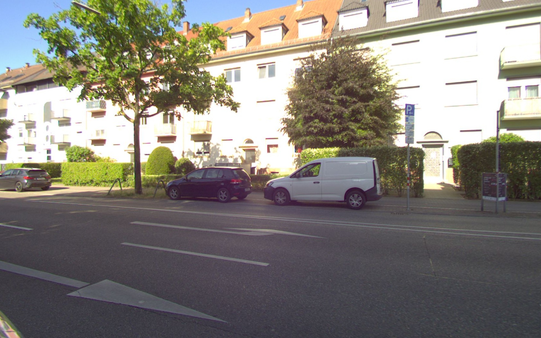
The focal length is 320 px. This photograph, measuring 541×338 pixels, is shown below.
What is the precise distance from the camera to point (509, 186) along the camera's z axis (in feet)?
36.1

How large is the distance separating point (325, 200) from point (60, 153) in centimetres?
3612

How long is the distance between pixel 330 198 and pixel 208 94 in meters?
7.51

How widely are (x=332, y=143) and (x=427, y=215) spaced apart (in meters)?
9.94

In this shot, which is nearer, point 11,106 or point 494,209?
point 494,209

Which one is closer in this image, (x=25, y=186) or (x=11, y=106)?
(x=25, y=186)

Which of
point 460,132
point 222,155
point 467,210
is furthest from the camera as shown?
point 222,155

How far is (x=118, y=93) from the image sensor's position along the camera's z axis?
17.0 m

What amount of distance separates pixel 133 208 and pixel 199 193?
3.19m

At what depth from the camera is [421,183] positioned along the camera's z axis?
14.9 metres

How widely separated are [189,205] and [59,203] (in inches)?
209

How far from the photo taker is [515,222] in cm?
872

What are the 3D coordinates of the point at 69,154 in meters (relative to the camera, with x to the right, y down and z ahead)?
(-20.04, -1.38, 31.00)

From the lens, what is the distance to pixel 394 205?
12558 mm

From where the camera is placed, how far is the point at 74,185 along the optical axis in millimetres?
23764

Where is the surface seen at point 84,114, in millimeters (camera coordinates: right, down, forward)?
(-20507, -5876, 34282)

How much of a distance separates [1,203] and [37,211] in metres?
3.92

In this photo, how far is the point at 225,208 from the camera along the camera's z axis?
11.8m

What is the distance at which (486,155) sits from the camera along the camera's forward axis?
13.9 m

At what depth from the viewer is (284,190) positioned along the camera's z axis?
1250 centimetres

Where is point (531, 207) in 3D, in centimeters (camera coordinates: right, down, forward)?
(906, 129, 1180)

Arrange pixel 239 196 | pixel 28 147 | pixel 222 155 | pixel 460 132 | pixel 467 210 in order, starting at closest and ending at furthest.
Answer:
pixel 467 210 < pixel 239 196 < pixel 460 132 < pixel 222 155 < pixel 28 147

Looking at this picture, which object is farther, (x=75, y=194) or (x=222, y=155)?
(x=222, y=155)
